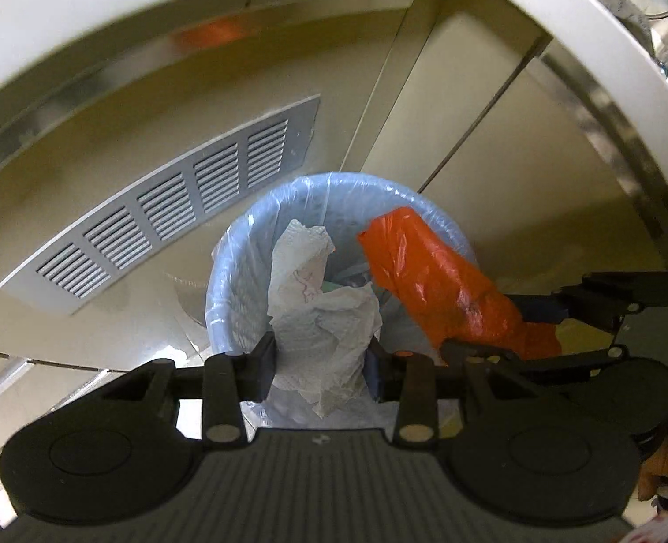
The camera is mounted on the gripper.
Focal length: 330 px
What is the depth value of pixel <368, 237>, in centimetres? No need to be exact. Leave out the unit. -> 23
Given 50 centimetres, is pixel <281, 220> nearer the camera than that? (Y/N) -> Y
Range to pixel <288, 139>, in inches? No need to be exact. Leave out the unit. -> 8
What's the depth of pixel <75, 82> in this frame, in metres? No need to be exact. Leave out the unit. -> 0.07
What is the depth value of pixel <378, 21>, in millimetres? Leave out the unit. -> 155
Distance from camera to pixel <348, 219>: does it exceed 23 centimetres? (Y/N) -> Y
